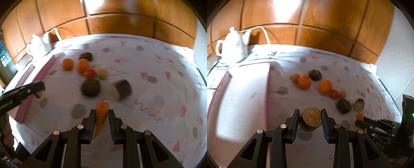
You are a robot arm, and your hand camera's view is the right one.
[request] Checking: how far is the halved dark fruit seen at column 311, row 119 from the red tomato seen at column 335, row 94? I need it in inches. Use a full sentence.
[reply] distance from the halved dark fruit seen at column 311, row 119 to the red tomato seen at column 335, row 94 is roughly 5.3 inches
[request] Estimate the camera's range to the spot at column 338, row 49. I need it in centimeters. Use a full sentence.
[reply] From the lens, the spot at column 338, row 49 is about 46.5 centimeters away.
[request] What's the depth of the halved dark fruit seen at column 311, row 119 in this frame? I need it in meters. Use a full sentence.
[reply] In this image, the depth of the halved dark fruit seen at column 311, row 119 is roughly 0.107 meters.
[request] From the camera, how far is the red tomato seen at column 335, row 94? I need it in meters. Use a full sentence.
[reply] Along the camera's viewing axis, the red tomato seen at column 335, row 94 is 0.217 meters out.
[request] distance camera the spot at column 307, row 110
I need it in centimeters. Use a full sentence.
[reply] The spot at column 307, row 110 appears at a camera distance of 11.5 centimeters.
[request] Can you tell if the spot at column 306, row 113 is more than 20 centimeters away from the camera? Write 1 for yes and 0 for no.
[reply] 0
